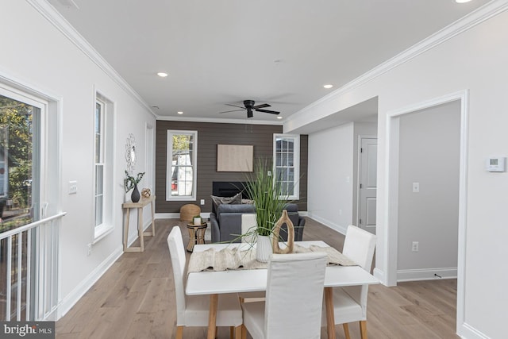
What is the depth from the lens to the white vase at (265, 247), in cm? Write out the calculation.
Opposite edges: (265, 235), (263, 262)
Physical size across the line of sight ≈ 19.4 cm
Size in the image = √((265 - 263)² + (262 - 235)²) = 27 px
Focal length ≈ 300 px
Depth = focal length · physical size / size in the image = 300 · 19.4 / 27 = 215.6 cm
